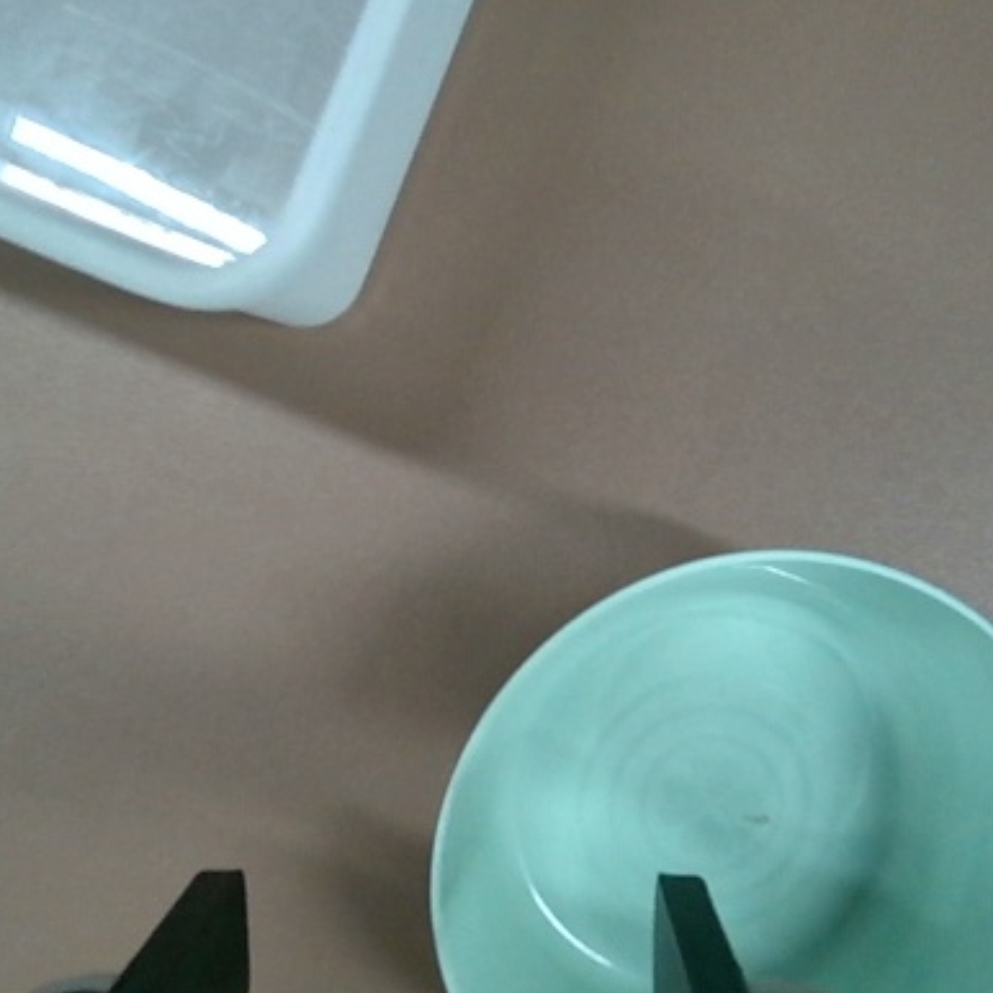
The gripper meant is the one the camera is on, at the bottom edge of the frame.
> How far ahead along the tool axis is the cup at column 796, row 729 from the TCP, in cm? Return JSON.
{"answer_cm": 5.8}
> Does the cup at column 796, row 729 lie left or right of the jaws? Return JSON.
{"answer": "right"}
